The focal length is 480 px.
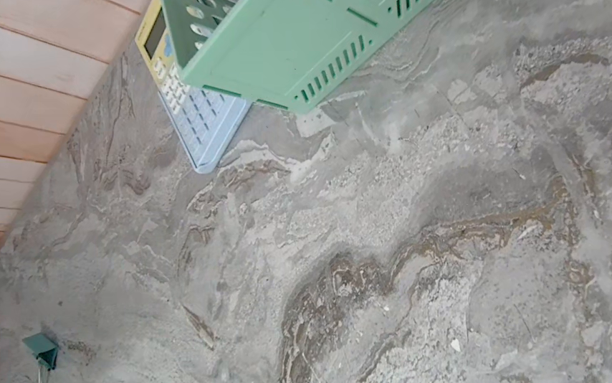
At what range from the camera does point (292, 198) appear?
337 millimetres

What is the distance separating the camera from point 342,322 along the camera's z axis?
11.64 inches

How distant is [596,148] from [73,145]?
58.5 cm

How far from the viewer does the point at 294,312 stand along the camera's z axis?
329 millimetres

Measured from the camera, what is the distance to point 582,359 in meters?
0.19

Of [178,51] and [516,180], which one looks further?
[178,51]

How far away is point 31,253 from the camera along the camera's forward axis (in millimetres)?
707

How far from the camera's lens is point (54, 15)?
543mm

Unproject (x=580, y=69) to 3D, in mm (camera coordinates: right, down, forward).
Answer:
(124, -52, 199)

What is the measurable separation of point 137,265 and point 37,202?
0.29 meters

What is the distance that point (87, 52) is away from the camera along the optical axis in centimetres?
58.8

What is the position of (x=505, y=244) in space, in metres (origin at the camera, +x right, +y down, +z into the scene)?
(0.098, 0.024, 0.221)

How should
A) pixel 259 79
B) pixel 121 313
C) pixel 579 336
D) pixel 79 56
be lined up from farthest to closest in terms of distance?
pixel 79 56
pixel 121 313
pixel 259 79
pixel 579 336

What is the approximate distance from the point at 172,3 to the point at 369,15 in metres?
0.11

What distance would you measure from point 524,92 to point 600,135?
4.1 cm

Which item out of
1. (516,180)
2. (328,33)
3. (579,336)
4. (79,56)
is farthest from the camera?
(79,56)

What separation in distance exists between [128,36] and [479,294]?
1.498 feet

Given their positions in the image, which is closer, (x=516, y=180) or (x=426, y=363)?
(x=516, y=180)

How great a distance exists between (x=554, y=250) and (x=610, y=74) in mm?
77

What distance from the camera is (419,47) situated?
0.27 m

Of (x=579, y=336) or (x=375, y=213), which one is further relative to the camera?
(x=375, y=213)

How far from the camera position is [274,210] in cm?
35.0

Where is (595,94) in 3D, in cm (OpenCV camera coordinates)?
(12.8, -4.0, 19.3)
